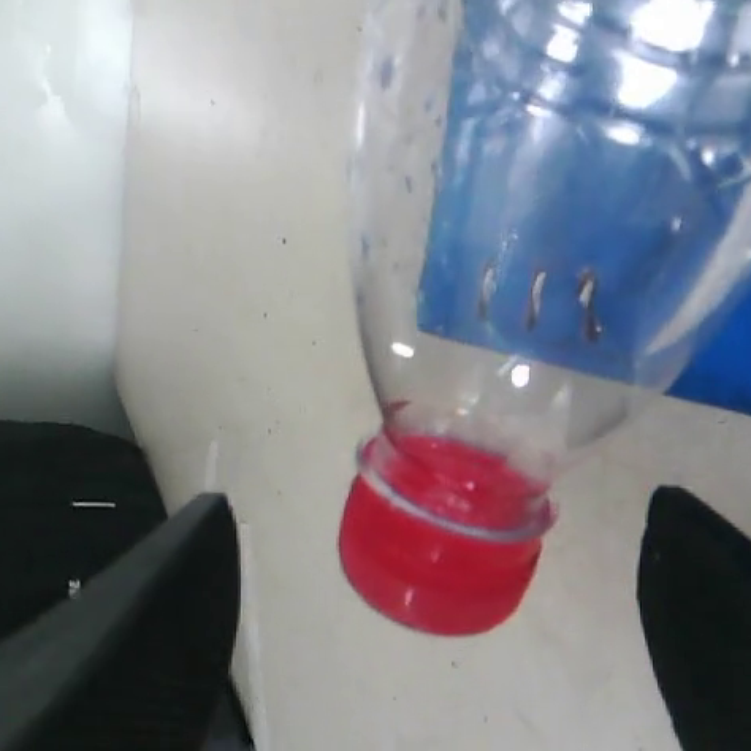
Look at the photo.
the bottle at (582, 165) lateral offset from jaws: right: 3 cm
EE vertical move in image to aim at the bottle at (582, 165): up
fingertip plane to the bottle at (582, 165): 5 cm
